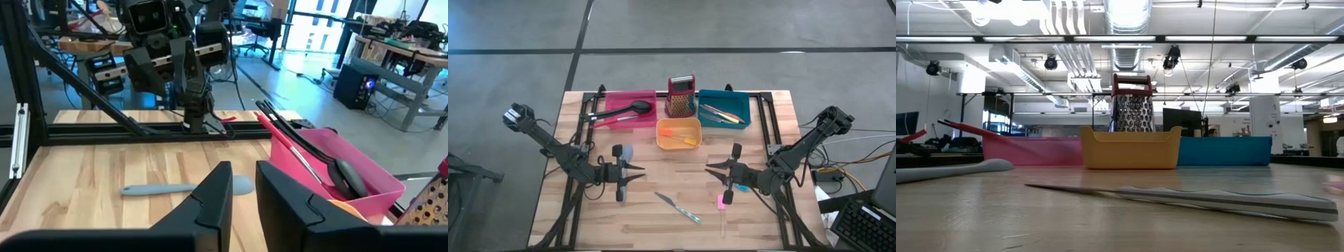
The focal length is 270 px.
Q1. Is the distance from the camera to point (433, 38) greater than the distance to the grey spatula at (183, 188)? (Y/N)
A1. Y

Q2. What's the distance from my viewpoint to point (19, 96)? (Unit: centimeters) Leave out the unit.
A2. 52.9

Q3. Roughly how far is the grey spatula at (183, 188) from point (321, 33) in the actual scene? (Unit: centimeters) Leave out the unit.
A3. 524.1

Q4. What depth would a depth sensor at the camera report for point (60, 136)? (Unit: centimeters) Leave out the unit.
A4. 60.9

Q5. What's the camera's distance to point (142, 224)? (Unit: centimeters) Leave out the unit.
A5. 44.7

